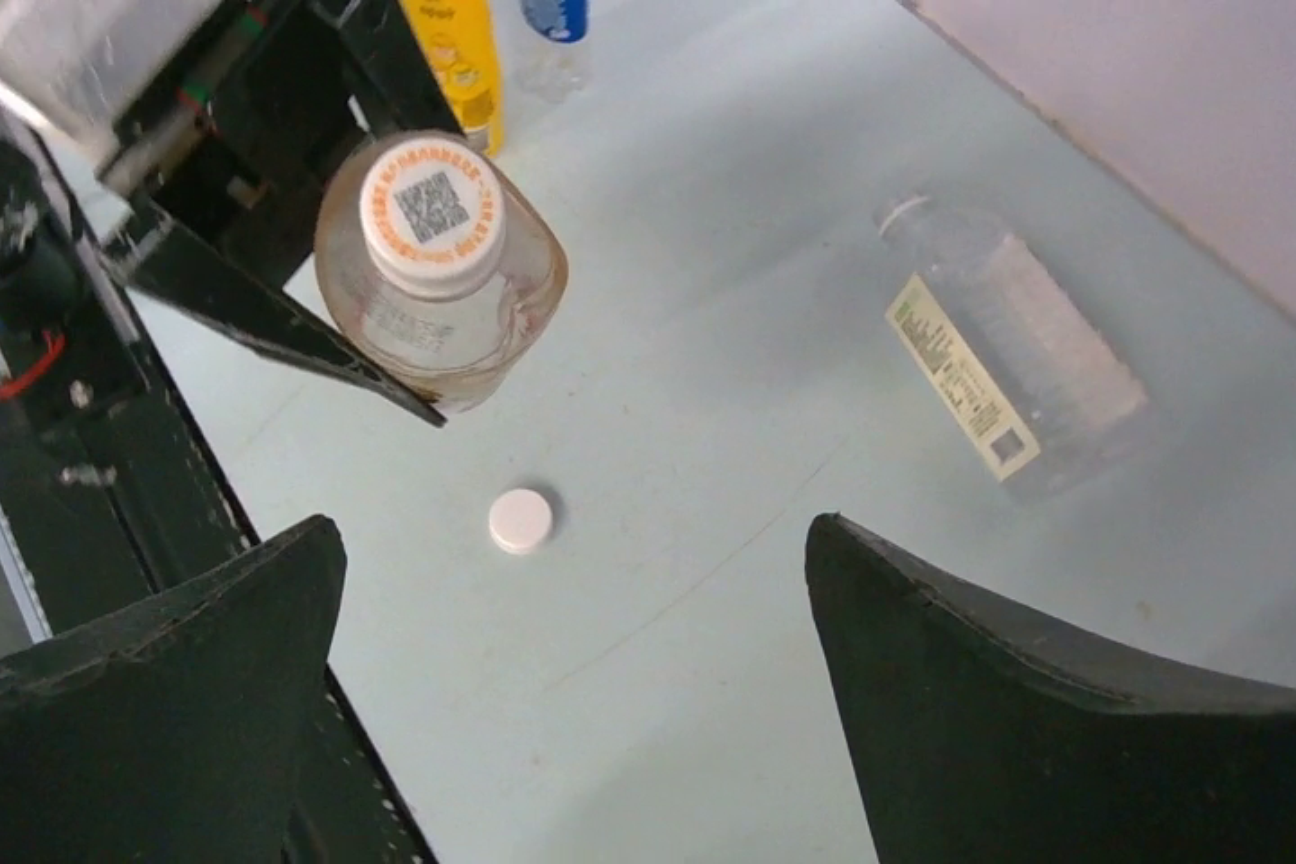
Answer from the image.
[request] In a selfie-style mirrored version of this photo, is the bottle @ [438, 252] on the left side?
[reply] no
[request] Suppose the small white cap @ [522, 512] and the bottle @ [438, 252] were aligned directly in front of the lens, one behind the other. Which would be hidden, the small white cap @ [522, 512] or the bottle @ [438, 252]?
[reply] the small white cap
